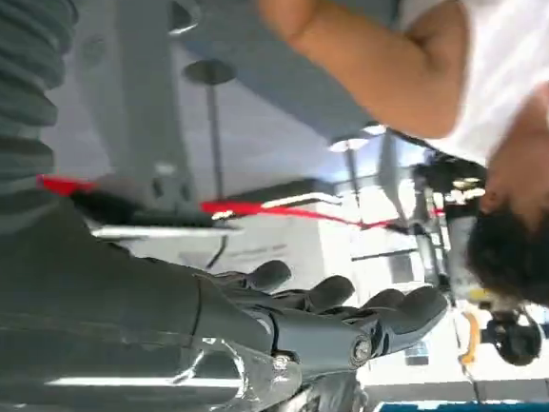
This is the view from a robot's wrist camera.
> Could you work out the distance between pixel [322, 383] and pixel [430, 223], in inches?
63.1 in.
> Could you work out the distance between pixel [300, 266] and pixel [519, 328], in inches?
142.1 in.
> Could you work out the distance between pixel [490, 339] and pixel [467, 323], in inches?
5.7 in.
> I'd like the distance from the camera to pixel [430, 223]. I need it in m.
1.818 m.
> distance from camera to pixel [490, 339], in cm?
166.7 cm.
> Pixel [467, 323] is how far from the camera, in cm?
164.3 cm.
